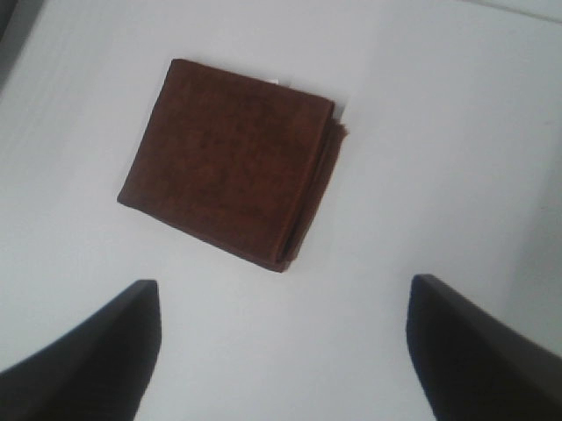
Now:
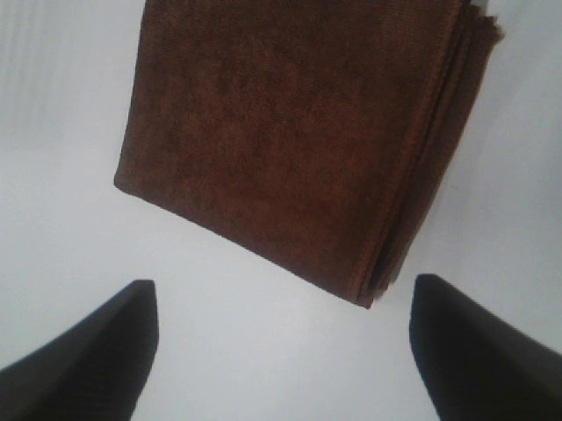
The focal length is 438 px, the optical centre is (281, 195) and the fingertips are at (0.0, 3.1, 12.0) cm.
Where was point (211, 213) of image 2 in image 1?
[187, 217]
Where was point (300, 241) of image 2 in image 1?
[244, 230]
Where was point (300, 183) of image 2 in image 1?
[245, 198]
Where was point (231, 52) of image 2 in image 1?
[210, 127]
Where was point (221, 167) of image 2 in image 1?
[197, 189]
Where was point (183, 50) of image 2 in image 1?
[180, 123]
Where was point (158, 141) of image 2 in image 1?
[155, 174]
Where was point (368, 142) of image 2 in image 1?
[284, 177]
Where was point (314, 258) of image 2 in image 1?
[251, 240]
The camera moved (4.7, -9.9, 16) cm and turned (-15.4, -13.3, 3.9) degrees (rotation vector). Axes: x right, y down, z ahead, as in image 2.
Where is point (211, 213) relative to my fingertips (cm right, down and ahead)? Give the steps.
Match in image 1: (187, 217)
Lens distortion: small
With the camera's turn undone = (187, 217) rotated by (15.4, 13.3, -3.9) degrees = (287, 101)
Parallax in y = 101 - 213 = -112 px
Pixels from centre = 101 - 195 = -94 px
Depth = (focal length × move down - pixels from centre × move ahead) / parallax = (438 × (-9.9) - (-94) × 16) / (-112) = (-4336.2 - (-1504)) / (-112) = -2832.2 / (-112) = 25.3 cm
Right of the camera = (x - centre x) × depth / focal length = (211 - 281) × 25.3 / 438 = -4.0 cm
Down from the camera = (y - centre y) × depth / focal length = (213 - 195) × 25.3 / 438 = 1.0 cm
From the fingertips = (right, down, depth) - fingertips = (-4.0, 1.0, 25.3) - (0.0, 3.1, 12.0) = (-4.0, -2.1, 13.3) cm
Between the fingers? no
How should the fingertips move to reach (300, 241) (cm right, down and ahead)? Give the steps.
Match in image 1: (244, 230)
Lens distortion: small
With the camera's turn undone = (244, 230) rotated by (15.4, 13.3, -3.9) degrees = (345, 110)
Parallax in y = 110 - 241 = -131 px
Pixels from centre = 110 - 195 = -85 px
Depth = (focal length × move down - pixels from centre × move ahead) / parallax = (438 × (-9.9) - (-85) × 16) / (-131) = (-4336.2 - (-1360)) / (-131) = -2976.2 / (-131) = 22.7 cm
Right of the camera = (x - centre x) × depth / focal length = (300 - 281) × 22.7 / 438 = 1.0 cm
Down from the camera = (y - centre y) × depth / focal length = (241 - 195) × 22.7 / 438 = 2.4 cm
From the fingertips = (right, down, depth) - fingertips = (1.0, 2.4, 22.7) - (0.0, 3.1, 12.0) = (1.0, -0.7, 10.7) cm
Between the fingers? no
